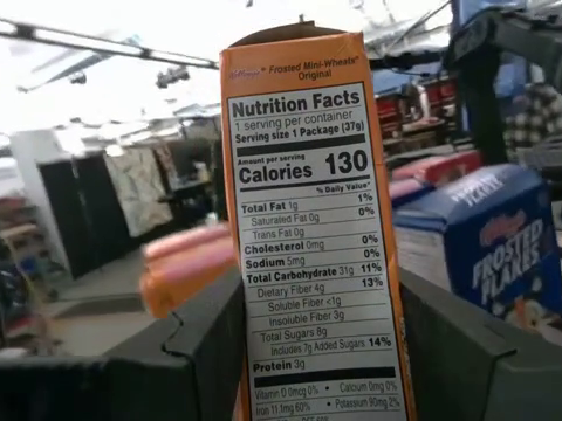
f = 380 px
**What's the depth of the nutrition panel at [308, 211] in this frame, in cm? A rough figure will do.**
9

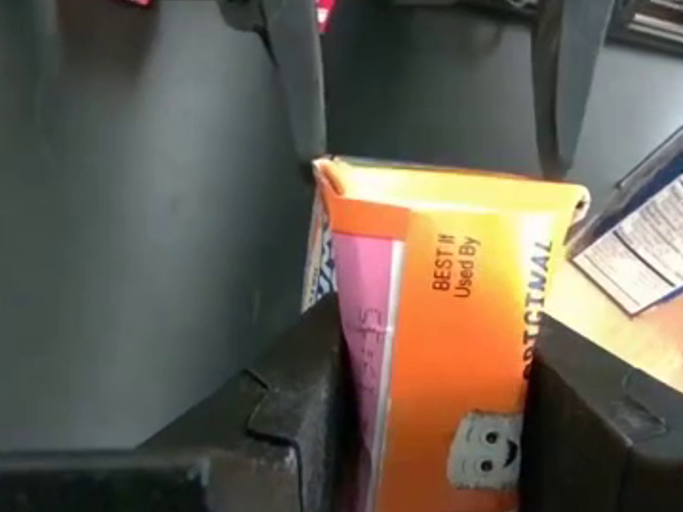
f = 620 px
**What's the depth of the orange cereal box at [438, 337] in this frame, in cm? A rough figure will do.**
8

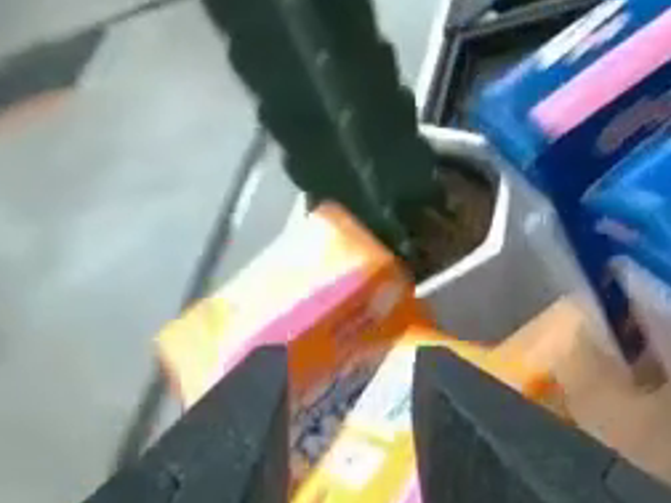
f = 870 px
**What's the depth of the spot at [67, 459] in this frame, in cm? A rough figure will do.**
196

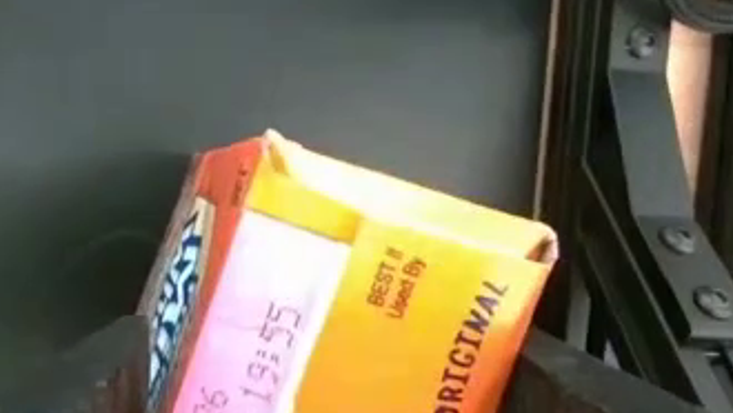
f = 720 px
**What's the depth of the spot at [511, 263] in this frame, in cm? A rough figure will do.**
9

